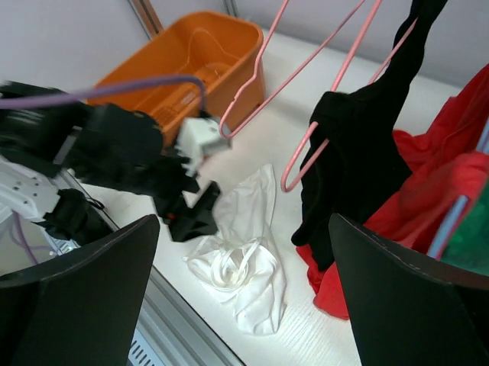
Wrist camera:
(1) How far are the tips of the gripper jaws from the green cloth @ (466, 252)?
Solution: About 13.6 inches.
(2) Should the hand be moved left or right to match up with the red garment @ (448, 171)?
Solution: Right.
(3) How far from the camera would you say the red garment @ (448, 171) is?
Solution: About 8.5 inches.
